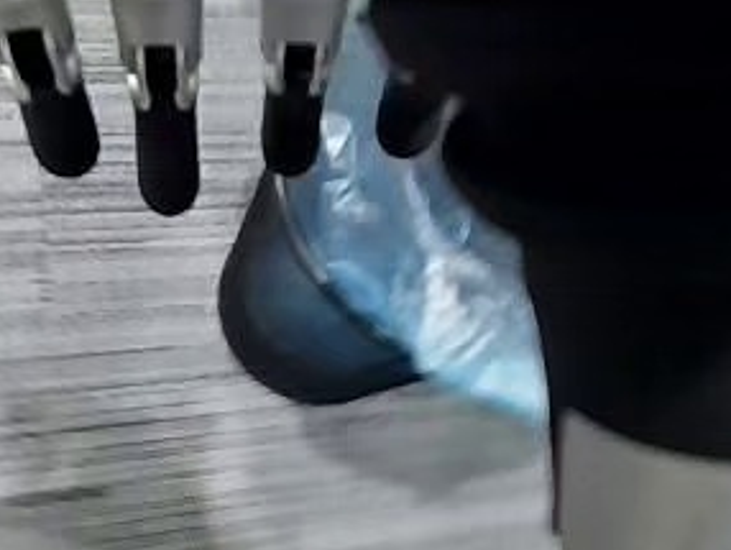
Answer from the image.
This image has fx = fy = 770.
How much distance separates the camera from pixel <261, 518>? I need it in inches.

That's 22.8 in.

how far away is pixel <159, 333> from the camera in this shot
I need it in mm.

Depth: 585 mm.

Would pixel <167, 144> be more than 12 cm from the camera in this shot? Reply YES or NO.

YES

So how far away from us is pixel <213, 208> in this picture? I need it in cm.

Somewhere near 63.6 cm.

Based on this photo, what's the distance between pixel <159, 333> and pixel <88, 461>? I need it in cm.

My estimate is 11.2 cm.

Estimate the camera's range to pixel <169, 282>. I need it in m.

I'd say 0.601 m.

